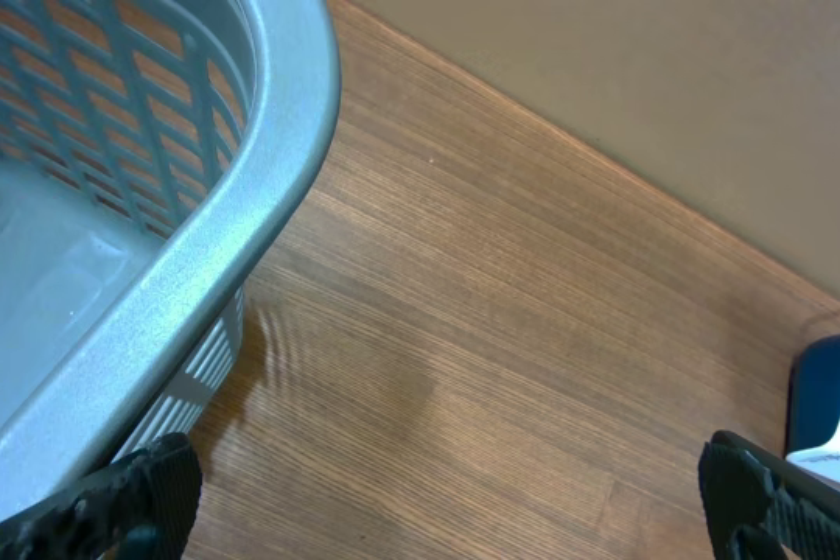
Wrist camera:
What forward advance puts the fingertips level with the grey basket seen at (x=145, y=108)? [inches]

Close to 6.2 in.

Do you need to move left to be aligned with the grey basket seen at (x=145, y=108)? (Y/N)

Y.

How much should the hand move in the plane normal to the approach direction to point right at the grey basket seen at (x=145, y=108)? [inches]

The gripper should go 5.3 in to the left and 1.7 in up.

